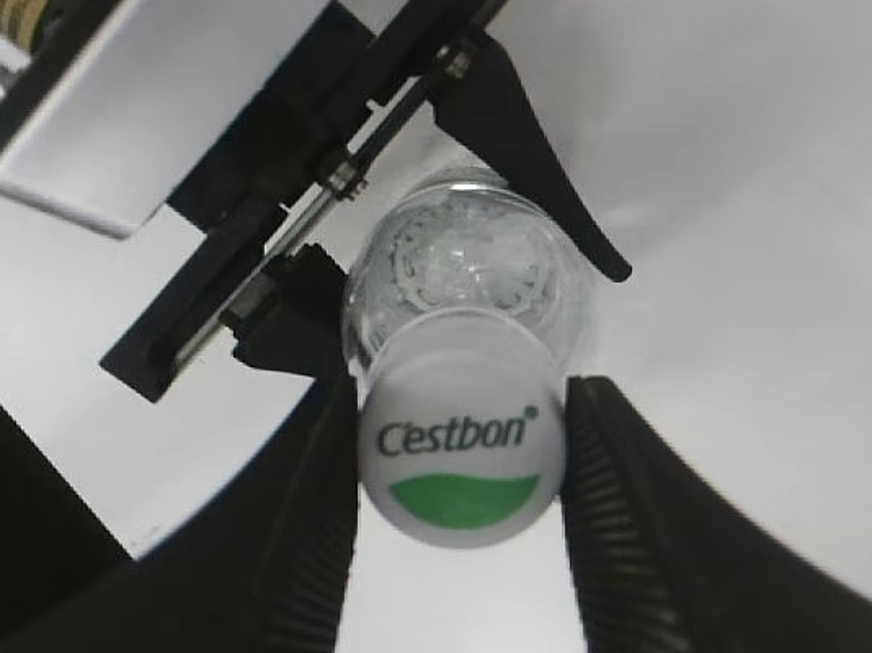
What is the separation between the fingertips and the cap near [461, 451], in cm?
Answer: 0.9
